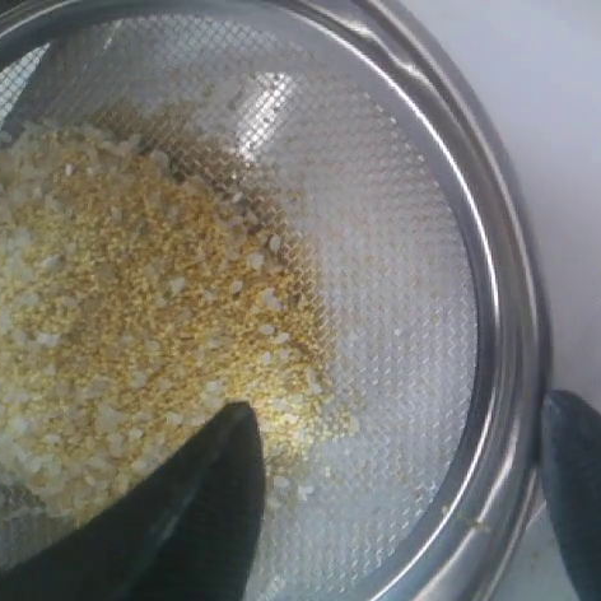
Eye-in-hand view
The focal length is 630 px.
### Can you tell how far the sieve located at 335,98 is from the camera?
The depth of the sieve located at 335,98 is 17.4 cm.

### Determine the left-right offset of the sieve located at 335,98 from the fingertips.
Taken left-right from the claw, the sieve located at 335,98 is located 1.5 cm left.

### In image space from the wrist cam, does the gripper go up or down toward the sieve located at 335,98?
In image space, the end effector points at the sieve located at 335,98 after moving up.

